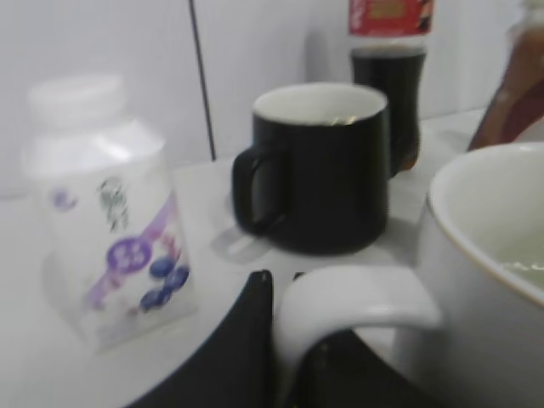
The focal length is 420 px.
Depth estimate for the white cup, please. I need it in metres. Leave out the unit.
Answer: 0.072
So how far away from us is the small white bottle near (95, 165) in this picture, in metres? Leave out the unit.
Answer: 0.163
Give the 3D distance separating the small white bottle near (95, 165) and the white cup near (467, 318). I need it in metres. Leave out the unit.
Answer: 0.140
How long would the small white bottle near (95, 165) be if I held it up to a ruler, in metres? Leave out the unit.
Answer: 0.120
